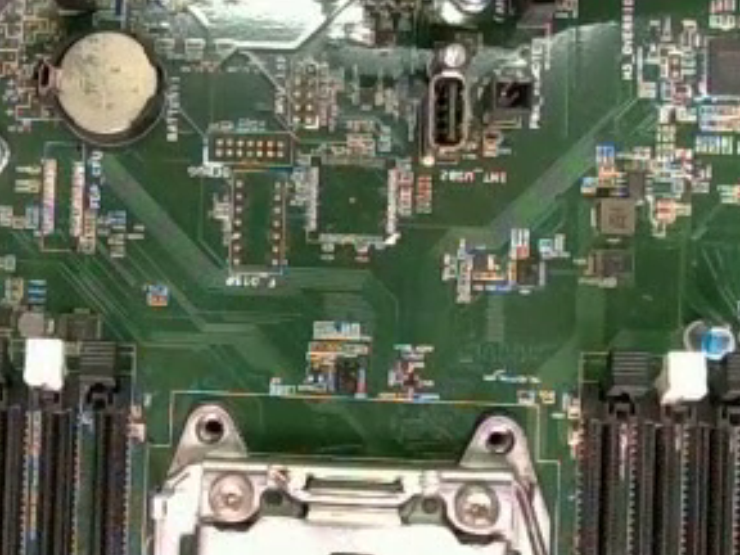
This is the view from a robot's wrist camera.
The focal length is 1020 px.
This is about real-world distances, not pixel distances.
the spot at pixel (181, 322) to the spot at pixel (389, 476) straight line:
5.0cm
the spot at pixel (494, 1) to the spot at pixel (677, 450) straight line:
9.4cm
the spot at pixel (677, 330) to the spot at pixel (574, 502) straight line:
3.9cm
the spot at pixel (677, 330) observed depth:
20.3cm
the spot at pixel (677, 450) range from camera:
19.7cm
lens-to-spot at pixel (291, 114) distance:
20.0cm
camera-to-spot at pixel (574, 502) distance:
19.9cm
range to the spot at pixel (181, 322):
19.7cm
